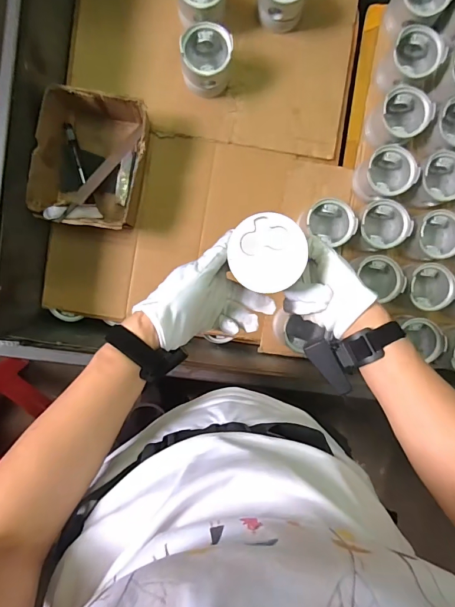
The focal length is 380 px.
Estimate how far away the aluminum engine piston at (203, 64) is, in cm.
67.1
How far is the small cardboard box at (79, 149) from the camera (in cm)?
67.5
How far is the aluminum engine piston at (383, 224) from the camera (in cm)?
69.3
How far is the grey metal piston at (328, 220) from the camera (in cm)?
68.8
